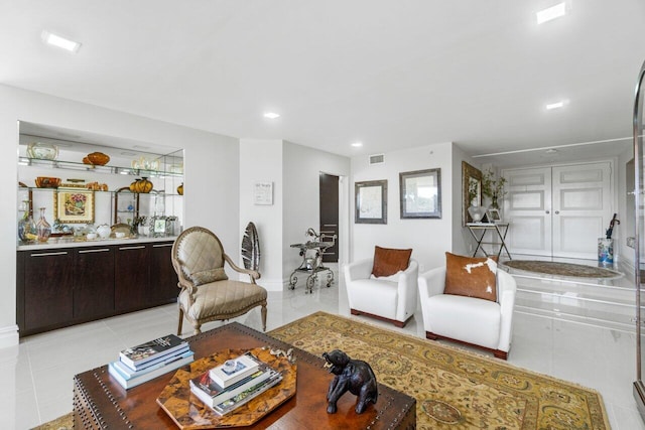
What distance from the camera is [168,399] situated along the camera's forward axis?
1221 millimetres

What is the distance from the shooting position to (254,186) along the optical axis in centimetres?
461

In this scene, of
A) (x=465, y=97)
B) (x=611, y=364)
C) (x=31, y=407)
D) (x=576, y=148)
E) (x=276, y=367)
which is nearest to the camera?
(x=276, y=367)

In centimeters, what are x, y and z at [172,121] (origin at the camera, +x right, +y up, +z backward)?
(-192, 120, -377)

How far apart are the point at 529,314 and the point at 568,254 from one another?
434cm

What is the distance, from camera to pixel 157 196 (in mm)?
4203

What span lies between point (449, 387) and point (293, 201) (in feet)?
11.3

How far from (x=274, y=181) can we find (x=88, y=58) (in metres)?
2.68

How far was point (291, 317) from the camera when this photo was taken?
3.34m

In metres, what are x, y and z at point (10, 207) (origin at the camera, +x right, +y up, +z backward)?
(-2.92, 0.07, -2.74)

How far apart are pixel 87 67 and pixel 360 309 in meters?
3.42

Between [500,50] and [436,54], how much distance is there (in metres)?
0.44

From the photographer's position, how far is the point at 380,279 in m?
3.53

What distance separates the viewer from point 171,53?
2199 millimetres

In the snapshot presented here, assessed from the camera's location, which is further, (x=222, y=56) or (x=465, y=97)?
(x=465, y=97)

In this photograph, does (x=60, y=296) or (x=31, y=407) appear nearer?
(x=31, y=407)

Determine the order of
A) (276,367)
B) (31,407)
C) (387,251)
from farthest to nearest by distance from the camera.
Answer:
(387,251) > (31,407) > (276,367)

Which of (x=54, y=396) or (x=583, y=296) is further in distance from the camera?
(x=583, y=296)

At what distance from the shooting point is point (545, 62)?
7.55 feet

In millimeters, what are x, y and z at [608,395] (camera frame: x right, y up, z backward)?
(1878, -1186, -1926)

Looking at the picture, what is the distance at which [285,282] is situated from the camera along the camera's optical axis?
4668mm

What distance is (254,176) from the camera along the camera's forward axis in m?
4.63

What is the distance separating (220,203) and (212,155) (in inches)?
28.1
